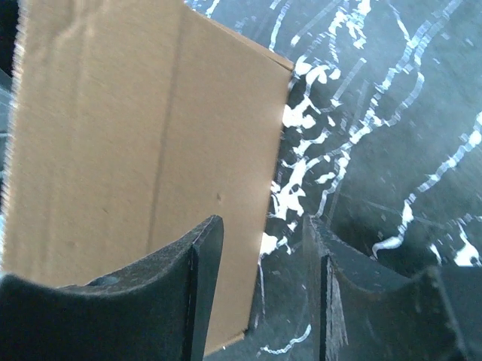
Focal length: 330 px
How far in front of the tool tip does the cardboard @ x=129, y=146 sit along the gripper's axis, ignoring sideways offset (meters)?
0.017 m
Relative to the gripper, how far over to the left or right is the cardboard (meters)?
left: 0.053 m
